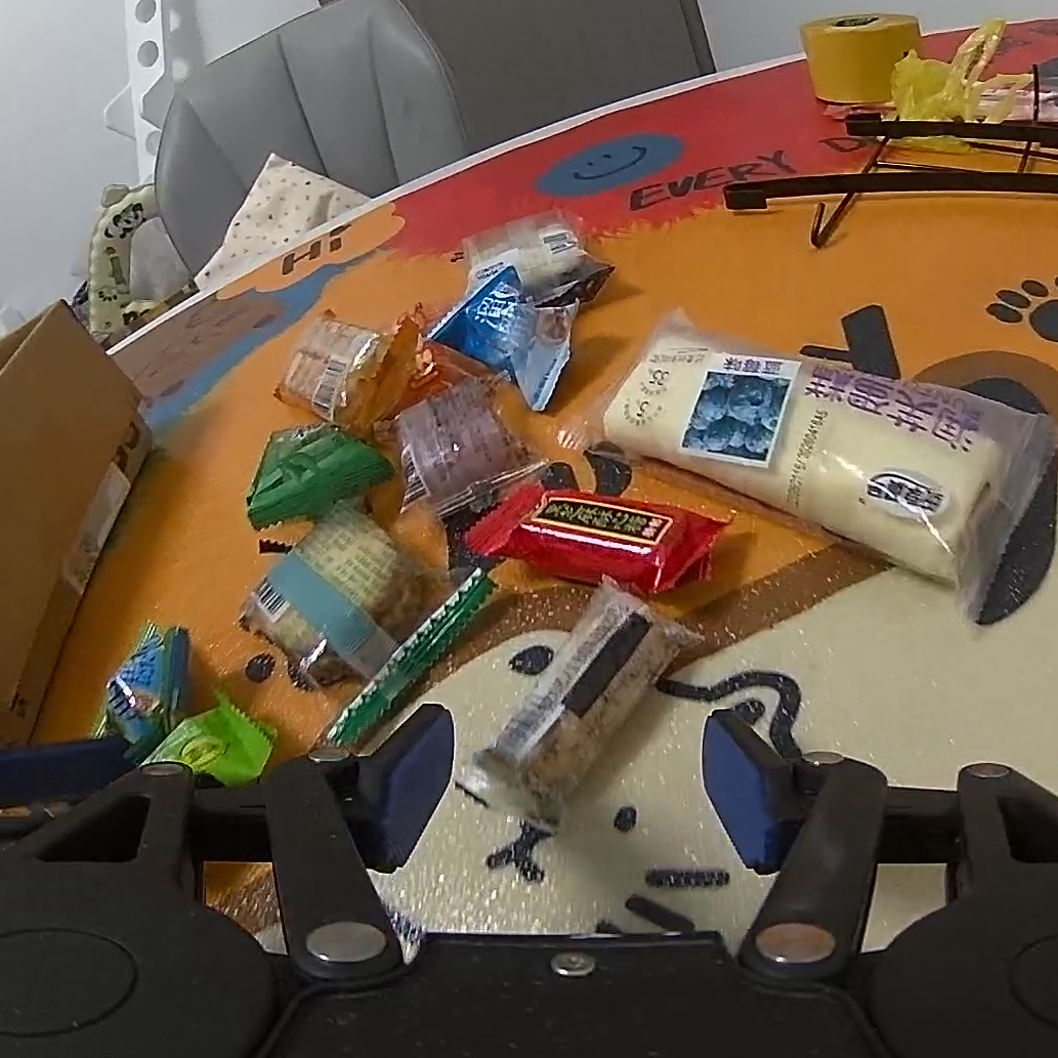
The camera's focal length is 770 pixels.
<question>If a zoomed-in crop is centered on the red snack packet @ [577, 536] and I want it on the green packet @ [314, 467] instead, which way do I slide the crop, right or left?</question>
<answer>left</answer>
<question>If the red snack packet @ [577, 536] slid into the green packet @ [314, 467], which way would the green packet @ [314, 467] get knocked from the camera's view, left or right?</question>
<answer>left</answer>
